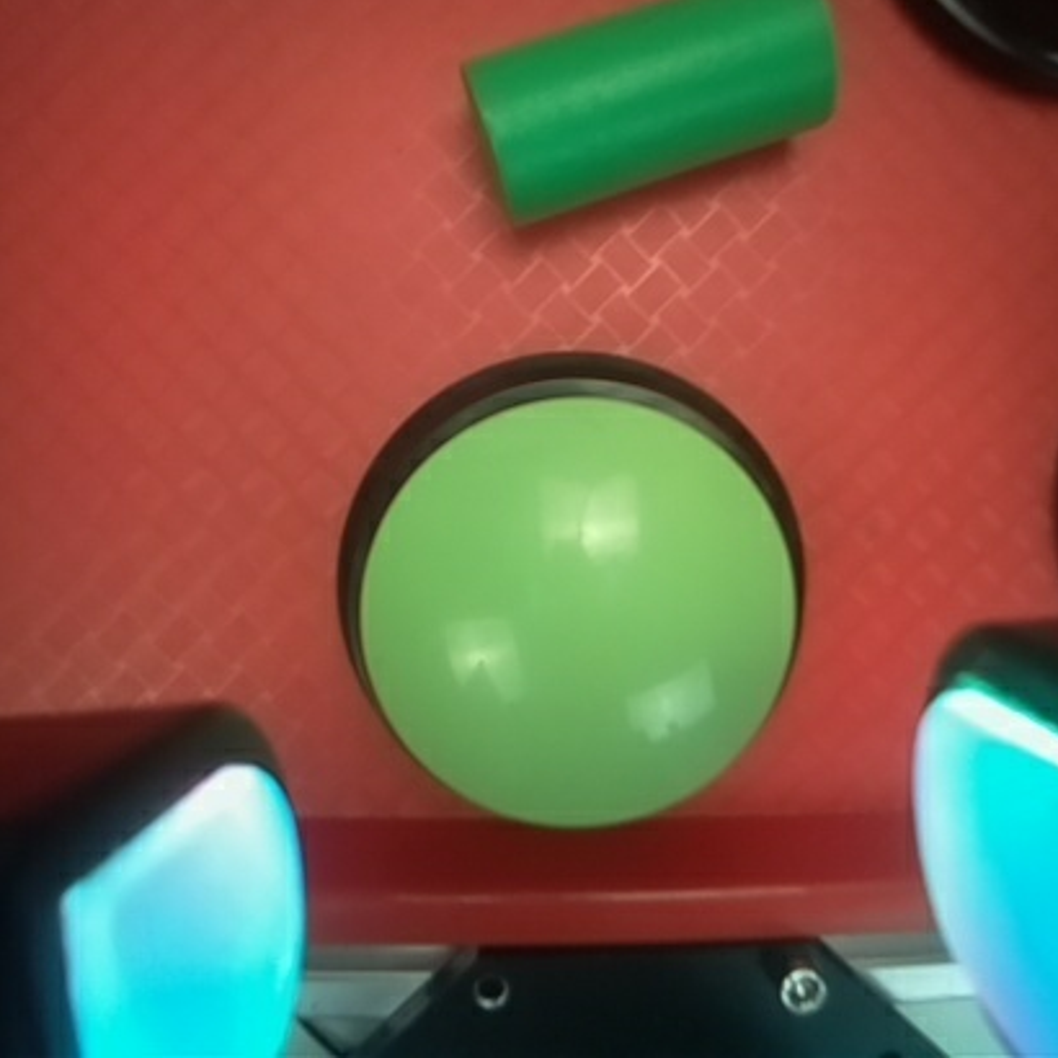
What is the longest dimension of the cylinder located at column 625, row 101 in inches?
About 2.4 inches.
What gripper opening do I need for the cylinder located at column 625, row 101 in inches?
About 1.1 inches.
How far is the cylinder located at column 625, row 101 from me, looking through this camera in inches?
About 5.6 inches.
